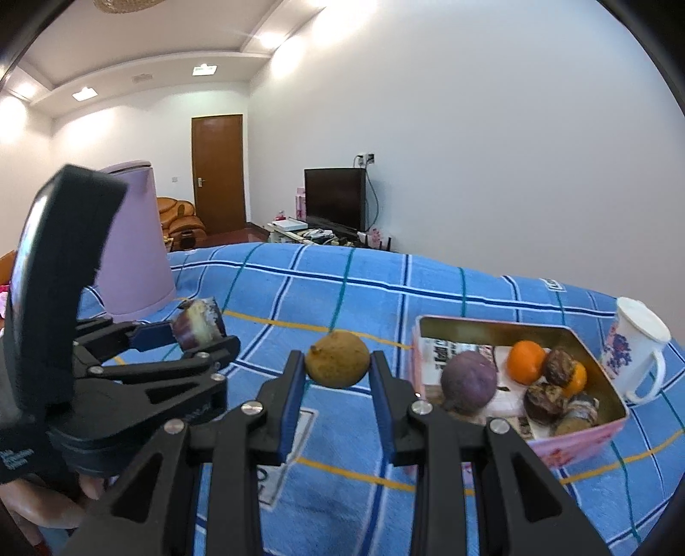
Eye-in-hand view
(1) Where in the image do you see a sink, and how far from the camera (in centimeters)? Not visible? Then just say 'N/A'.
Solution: N/A
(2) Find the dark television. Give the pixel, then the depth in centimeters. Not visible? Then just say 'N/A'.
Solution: (336, 198), 188.6 cm
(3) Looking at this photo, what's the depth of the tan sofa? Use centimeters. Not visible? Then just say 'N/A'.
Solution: about 305.3 cm
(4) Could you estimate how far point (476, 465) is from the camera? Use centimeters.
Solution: about 6.1 cm
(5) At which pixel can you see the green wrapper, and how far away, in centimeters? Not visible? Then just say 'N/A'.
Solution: N/A
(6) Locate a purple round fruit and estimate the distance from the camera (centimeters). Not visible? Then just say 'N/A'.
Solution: (468, 378), 17.1 cm
